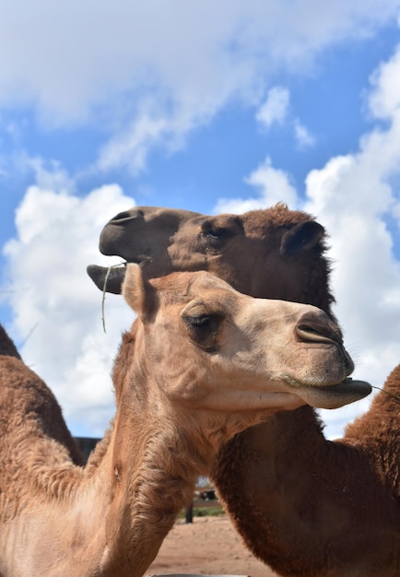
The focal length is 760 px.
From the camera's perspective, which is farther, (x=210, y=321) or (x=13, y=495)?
(x=13, y=495)

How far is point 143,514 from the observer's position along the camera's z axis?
3070 mm

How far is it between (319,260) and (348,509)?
163 cm

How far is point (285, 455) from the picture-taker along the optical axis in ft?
14.8

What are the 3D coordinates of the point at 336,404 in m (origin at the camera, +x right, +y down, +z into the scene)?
(0.51, 0.43, 2.81)

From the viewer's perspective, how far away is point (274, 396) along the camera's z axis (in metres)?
3.01

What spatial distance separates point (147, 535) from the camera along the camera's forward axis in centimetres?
306

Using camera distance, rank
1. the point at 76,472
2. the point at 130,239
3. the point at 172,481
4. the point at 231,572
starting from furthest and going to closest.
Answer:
the point at 231,572
the point at 130,239
the point at 76,472
the point at 172,481

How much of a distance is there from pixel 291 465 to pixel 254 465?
233mm

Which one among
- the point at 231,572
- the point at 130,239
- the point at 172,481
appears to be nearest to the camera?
the point at 172,481

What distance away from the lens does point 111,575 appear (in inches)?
123

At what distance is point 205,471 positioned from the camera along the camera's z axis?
319 cm

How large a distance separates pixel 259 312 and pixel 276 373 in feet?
0.92

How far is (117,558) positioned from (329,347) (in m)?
1.23

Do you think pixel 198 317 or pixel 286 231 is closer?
pixel 198 317

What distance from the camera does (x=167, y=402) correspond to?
10.6 ft

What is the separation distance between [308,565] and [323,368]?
1.94 m

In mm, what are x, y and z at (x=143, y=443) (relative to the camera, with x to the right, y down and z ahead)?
(-240, 657, 3213)

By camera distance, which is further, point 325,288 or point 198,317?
point 325,288

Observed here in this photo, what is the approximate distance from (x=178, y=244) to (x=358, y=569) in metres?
2.25

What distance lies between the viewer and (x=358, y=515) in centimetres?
434

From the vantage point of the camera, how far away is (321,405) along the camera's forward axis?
280 cm

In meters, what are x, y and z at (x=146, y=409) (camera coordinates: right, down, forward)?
(-0.23, 0.53, 3.30)
